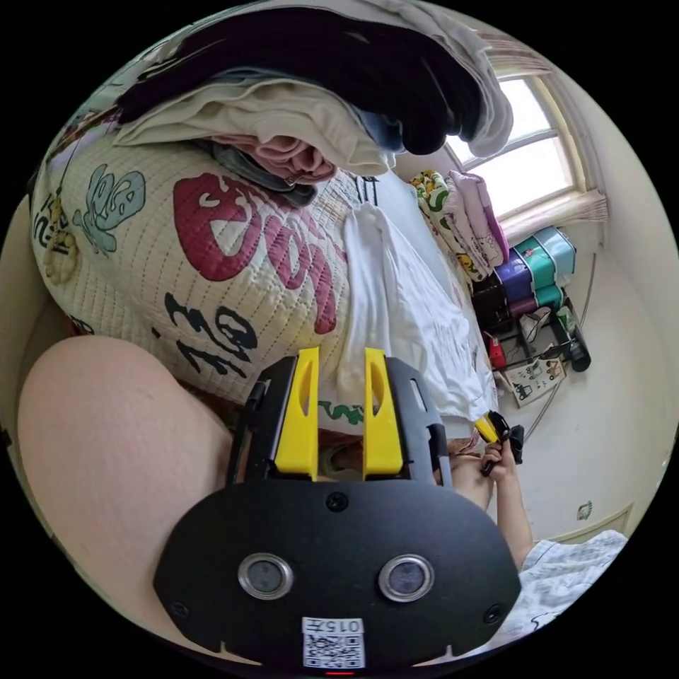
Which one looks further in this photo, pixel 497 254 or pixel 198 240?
pixel 497 254

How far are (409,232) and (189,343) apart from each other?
2.053 ft

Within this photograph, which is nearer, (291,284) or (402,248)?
(291,284)

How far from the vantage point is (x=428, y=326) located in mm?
359

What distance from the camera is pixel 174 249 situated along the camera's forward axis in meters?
0.117

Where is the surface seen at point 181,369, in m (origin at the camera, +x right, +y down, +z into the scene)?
(-0.214, 0.031, 0.215)

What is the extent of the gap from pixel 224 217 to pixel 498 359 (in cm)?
259.2

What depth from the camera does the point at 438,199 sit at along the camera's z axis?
1123mm

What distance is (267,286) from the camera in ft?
0.559

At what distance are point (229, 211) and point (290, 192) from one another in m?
0.123

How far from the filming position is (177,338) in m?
0.172

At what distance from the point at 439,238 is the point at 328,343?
5.226 feet

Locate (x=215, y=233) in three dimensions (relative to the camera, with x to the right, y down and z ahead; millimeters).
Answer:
(-109, -97, 135)

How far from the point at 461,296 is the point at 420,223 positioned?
51.9 centimetres

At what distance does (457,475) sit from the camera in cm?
45.3

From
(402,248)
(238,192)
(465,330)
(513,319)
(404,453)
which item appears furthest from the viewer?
(513,319)

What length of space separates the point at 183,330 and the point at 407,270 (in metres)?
0.381

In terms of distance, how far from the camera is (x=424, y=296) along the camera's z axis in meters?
0.400

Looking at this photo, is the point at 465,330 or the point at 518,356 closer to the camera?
the point at 465,330

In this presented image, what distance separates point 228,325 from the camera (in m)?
0.179

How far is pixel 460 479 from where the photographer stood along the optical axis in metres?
0.438

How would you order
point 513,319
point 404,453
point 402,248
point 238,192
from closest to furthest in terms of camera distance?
point 404,453
point 238,192
point 402,248
point 513,319

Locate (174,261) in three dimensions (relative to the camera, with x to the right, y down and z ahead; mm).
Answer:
(-139, -70, 122)
